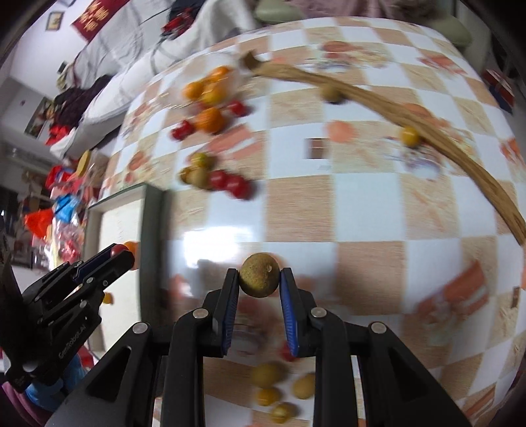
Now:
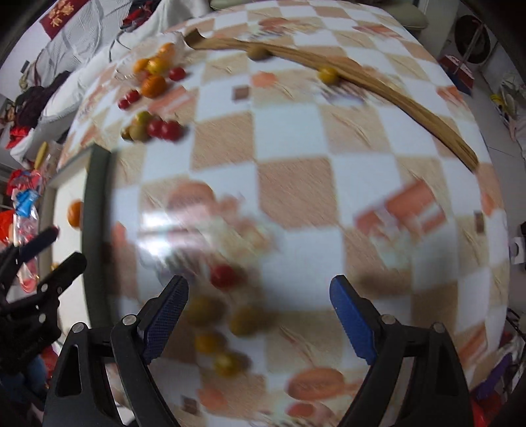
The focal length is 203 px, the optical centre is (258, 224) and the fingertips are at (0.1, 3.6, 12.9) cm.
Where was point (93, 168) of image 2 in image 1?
[148, 210]
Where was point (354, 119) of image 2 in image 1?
[431, 194]
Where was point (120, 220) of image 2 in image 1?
[179, 272]
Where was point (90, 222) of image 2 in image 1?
[146, 266]
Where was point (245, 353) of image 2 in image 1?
[297, 404]
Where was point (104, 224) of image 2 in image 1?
[161, 271]
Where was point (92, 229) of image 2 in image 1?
[148, 274]
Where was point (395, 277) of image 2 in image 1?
[434, 354]
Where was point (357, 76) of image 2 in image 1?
[435, 136]
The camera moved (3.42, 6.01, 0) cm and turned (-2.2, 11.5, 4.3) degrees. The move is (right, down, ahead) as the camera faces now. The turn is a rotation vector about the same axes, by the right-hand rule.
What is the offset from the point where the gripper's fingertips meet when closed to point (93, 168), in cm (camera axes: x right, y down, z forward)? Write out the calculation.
Same point in image 1: (148, 210)
Lens distortion: too large to triangulate
Depth by eye ~ 19.1 cm
Right of the camera ~ -21.3 cm
Down from the camera ~ -7.2 cm
From the fingertips = (right, down, depth) - fingertips = (-21.3, -7.2, 19.1) - (0.1, 3.6, 12.9) = (-21.4, -10.8, 6.2) cm
Between the fingers? no
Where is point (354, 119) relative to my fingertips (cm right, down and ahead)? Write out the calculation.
Same point in image 1: (431, 194)
Lens distortion: too large to triangulate
Depth by eye ~ 16.5 cm
Right of the camera ~ 9.6 cm
Down from the camera ~ -10.5 cm
From the fingertips = (right, down, depth) - fingertips = (9.6, -10.5, 16.5) - (0.1, 3.6, 12.9) = (9.5, -14.1, 3.6) cm
Between the fingers? no
